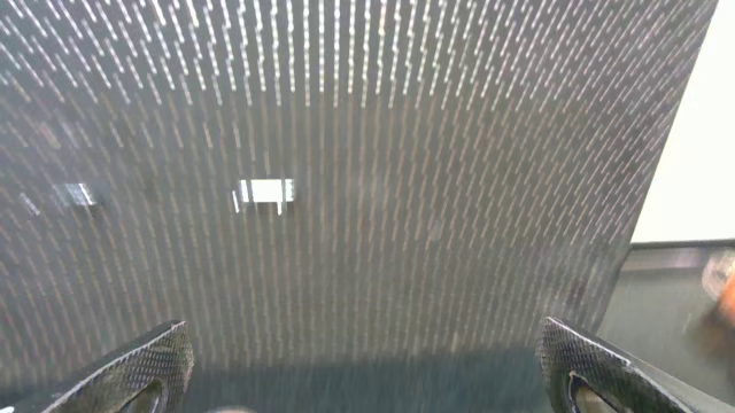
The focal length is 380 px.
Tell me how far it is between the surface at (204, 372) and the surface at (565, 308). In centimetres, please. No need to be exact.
~46cm
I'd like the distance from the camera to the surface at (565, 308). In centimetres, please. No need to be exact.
~49cm
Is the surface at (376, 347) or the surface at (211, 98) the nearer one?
the surface at (211, 98)
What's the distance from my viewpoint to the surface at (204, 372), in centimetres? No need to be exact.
~45cm
